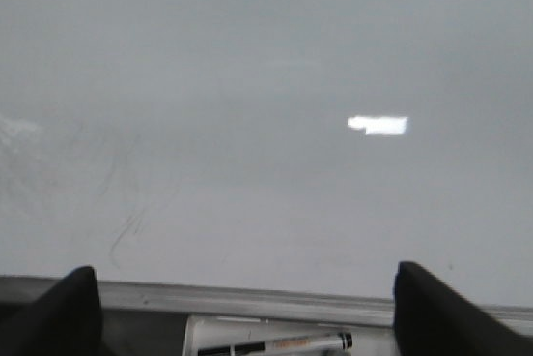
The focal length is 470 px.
What side-to-side motion aligns the claw with the marker at <229, 353>, in m? Just the number. Positive means left.

0.013

The whiteboard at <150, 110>, relative to the gripper: left side or right side?

left

In its own camera frame, must the tool tip rise or drop to point straight at the marker at <229, 353>?

down

how far do I still have to push forward to be even with the marker at <229, 353>
In m, please. Just the number.

0.250

